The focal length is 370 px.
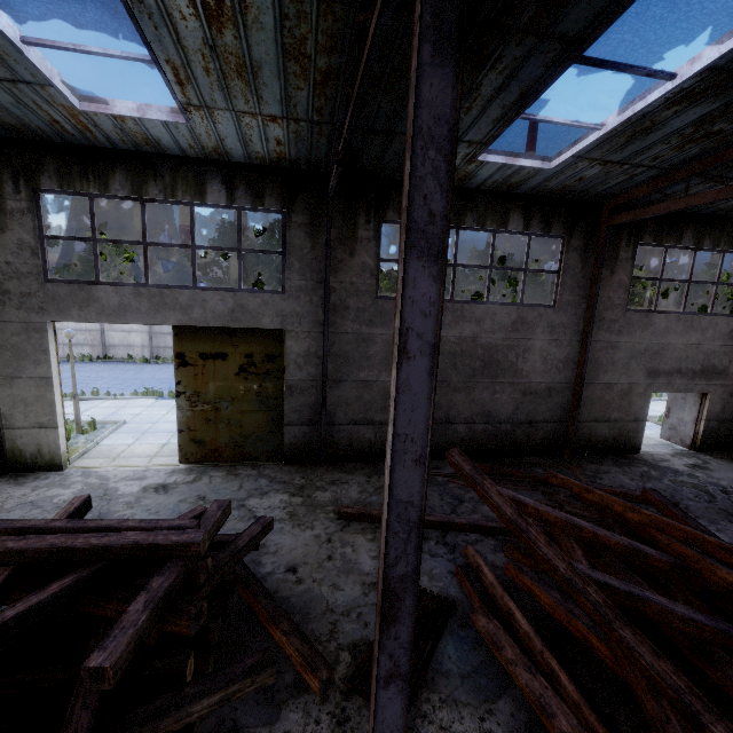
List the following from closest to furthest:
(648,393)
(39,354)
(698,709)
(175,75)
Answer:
(698,709) < (175,75) < (39,354) < (648,393)

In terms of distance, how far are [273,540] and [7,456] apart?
7.54m

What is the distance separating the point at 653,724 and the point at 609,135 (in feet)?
30.1

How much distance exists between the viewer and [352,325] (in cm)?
1010

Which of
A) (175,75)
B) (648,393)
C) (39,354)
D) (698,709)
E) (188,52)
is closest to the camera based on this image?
(698,709)

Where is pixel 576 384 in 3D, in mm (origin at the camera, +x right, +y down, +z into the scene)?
(6666, 563, 11625)

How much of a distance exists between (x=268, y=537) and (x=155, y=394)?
12065 millimetres

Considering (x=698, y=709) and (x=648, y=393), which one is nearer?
(x=698, y=709)

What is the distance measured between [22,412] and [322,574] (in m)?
8.58

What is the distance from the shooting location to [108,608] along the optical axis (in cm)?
403

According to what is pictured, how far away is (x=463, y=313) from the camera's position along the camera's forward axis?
417 inches

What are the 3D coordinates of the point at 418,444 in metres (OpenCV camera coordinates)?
(0.32, 0.48, 2.23)

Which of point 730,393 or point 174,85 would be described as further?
point 730,393

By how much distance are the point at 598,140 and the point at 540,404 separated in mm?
7192

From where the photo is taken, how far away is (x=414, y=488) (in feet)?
7.50

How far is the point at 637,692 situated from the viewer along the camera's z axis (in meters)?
4.05

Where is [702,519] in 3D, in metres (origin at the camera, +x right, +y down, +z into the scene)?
(8.08, 3.68, 8.81)

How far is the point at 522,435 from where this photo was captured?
38.4 ft

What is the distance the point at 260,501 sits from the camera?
340 inches

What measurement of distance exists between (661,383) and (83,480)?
1737cm

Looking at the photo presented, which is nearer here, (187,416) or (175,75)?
(175,75)

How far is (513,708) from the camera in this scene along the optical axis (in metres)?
4.47

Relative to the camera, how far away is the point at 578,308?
1120 cm
